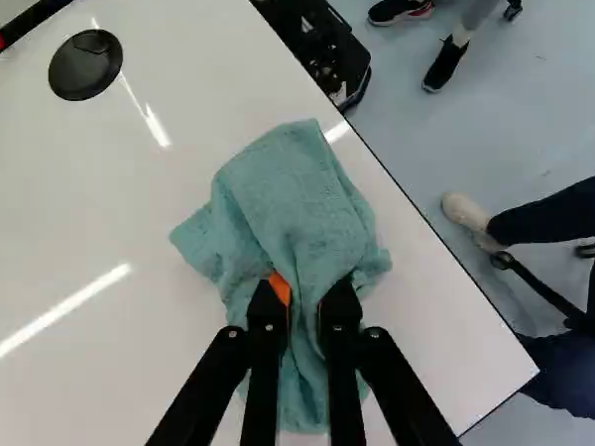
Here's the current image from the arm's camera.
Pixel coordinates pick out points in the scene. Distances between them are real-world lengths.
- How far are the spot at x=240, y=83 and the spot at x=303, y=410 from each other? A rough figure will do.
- approx 29 cm
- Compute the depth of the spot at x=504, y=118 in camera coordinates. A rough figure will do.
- The spot at x=504, y=118 sits about 105 cm away.
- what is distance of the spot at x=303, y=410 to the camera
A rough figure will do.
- Somewhere near 13 cm.
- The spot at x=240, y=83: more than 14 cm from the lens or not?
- Yes.
